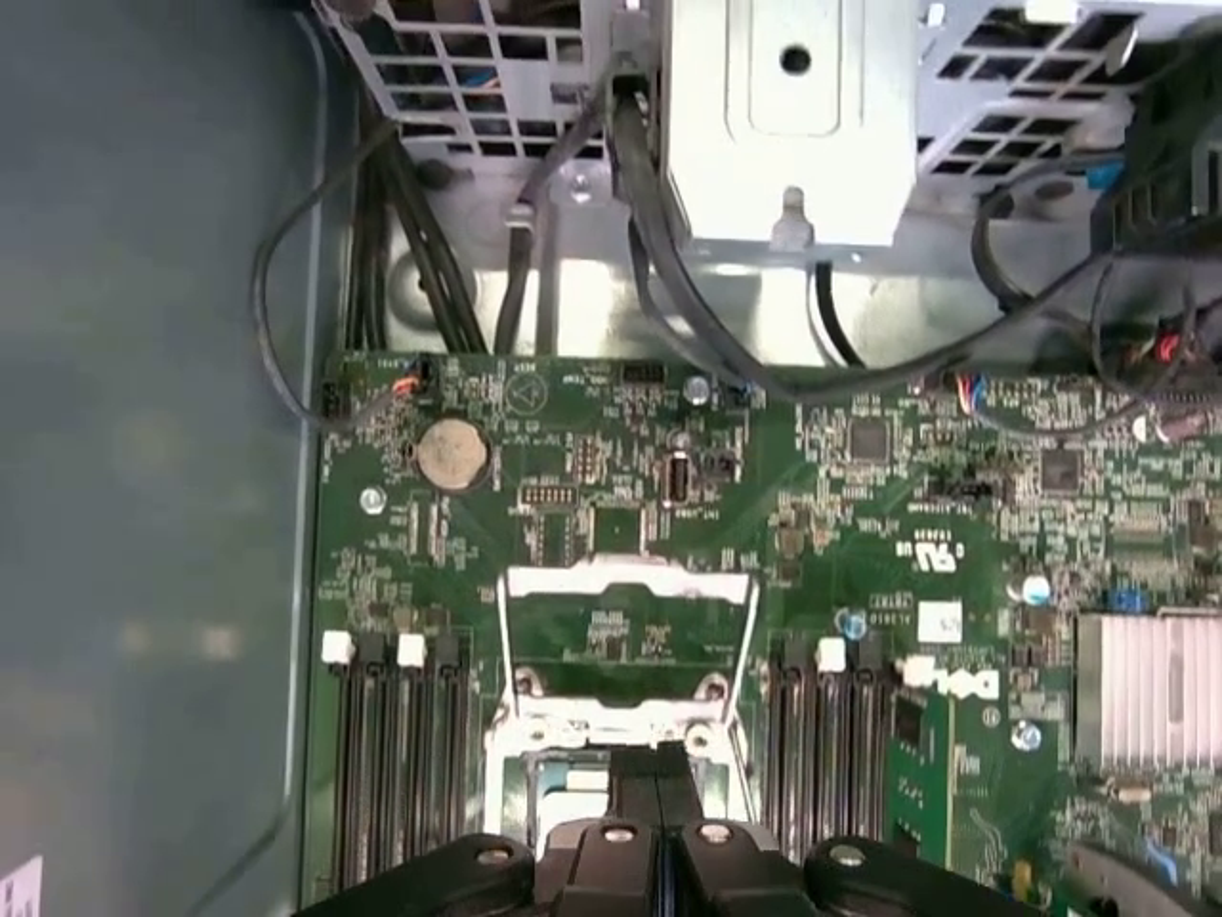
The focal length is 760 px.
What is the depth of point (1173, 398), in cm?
22.3
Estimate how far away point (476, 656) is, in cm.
22.1
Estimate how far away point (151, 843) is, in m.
0.15
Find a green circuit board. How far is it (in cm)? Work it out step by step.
Pixel: (884, 514)
Edges: (314, 627), (1073, 633)
Span in pixels = √((1073 - 314)² + (633 - 627)²) = 759 px
Actual span ≈ 22.5 cm
Depth = focal length · actual span / span in pixels = 760 · 22.5 / 759 = 22.5 cm
